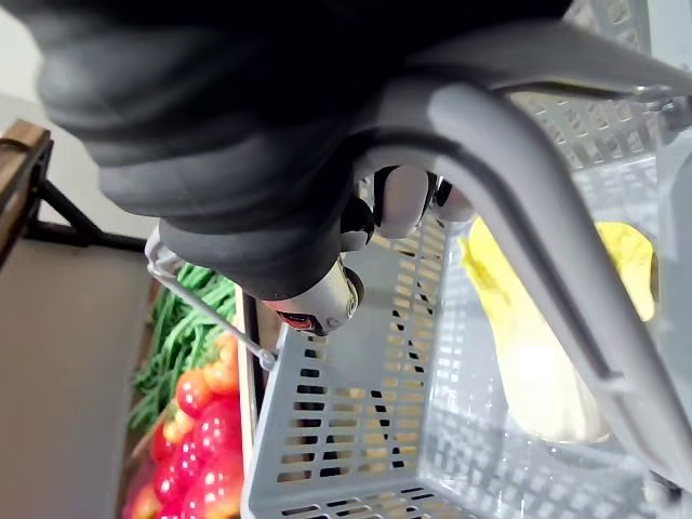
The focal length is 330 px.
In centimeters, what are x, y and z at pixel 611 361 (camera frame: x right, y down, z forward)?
(5.7, 1.9, 6.7)

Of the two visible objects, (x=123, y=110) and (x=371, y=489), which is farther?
(x=371, y=489)

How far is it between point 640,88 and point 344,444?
0.314 meters

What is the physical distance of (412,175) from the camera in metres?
0.096

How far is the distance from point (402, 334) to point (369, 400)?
0.246 feet

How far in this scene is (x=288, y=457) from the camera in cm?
26.8

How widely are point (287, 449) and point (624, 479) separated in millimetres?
249

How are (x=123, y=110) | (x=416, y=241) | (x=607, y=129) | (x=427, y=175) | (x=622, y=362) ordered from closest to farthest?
(x=123, y=110), (x=622, y=362), (x=427, y=175), (x=607, y=129), (x=416, y=241)

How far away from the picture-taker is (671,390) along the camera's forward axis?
69 mm

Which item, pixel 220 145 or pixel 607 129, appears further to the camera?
pixel 607 129

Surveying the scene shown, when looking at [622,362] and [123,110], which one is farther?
[622,362]

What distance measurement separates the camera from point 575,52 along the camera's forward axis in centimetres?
6.2

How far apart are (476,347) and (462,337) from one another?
0.017 m

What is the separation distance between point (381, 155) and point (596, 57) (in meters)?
0.048

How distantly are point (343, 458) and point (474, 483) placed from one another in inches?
4.78

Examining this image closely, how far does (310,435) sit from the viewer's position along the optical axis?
28.8cm

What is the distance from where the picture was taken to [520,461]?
27.6 cm

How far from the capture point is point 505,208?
61 millimetres

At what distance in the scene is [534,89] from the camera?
66 mm

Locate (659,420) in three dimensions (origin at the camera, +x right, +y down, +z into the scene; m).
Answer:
(0.073, 0.034, 0.072)

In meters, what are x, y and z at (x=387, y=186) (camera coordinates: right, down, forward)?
(0.015, -0.026, 0.098)

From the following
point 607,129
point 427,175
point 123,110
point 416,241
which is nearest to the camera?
point 123,110

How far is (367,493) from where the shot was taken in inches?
11.72
